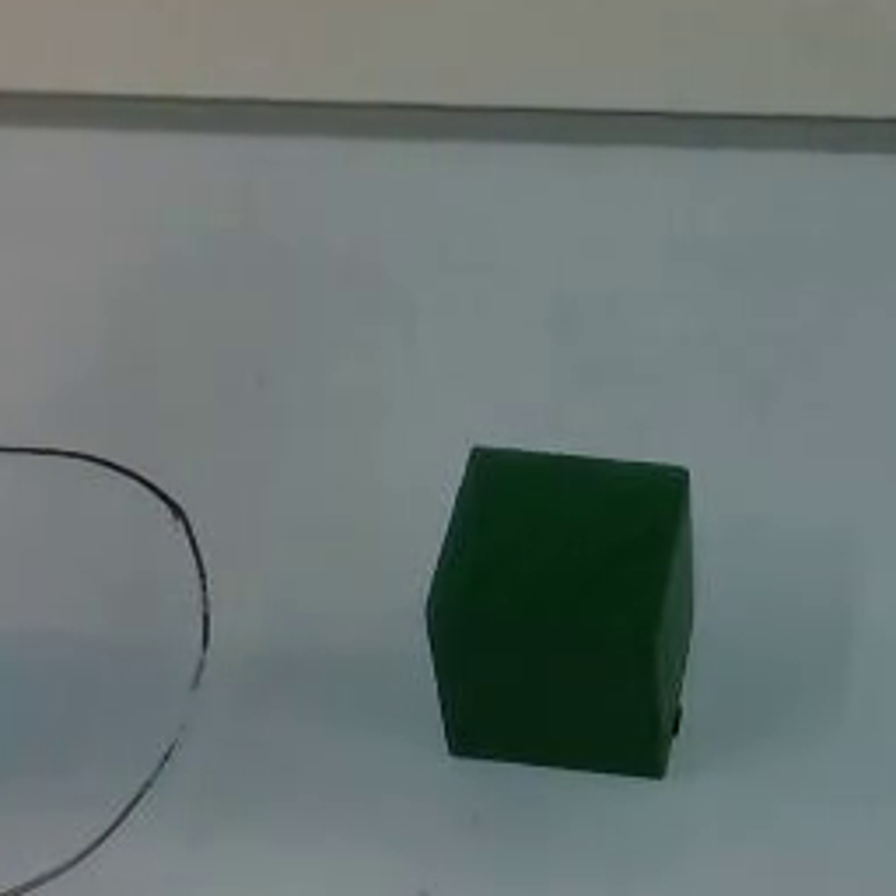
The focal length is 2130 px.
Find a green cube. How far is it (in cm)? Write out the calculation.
Location: (558, 610)
Edges: (545, 763), (575, 457)
Apparent size = sqrt((575 - 545)**2 + (763 - 457)**2) = 307 px
Physical size ~ 6.7 cm
Depth = focal length * physical size / apparent size = 2130 * 6.7 / 307 = 46.5 cm
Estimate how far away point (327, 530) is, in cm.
52.5
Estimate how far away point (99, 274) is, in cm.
59.2
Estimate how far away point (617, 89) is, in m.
0.645
